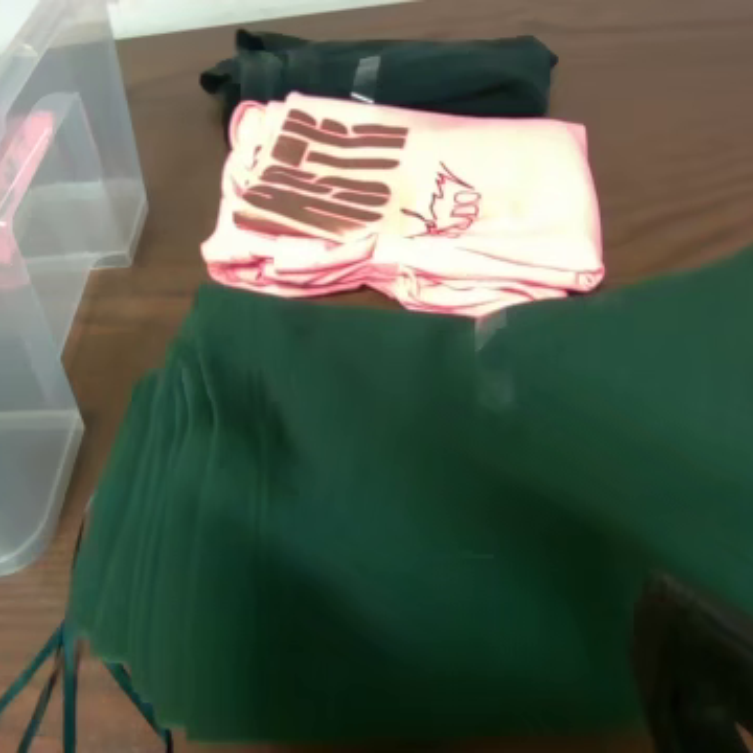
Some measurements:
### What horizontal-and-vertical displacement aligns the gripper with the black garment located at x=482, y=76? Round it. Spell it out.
ten centimetres right, seven centimetres up

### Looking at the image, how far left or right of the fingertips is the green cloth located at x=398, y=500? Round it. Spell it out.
three centimetres right

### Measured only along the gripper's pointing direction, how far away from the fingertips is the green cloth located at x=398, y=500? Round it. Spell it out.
eleven centimetres

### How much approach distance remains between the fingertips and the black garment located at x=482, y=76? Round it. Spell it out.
thirty-four centimetres

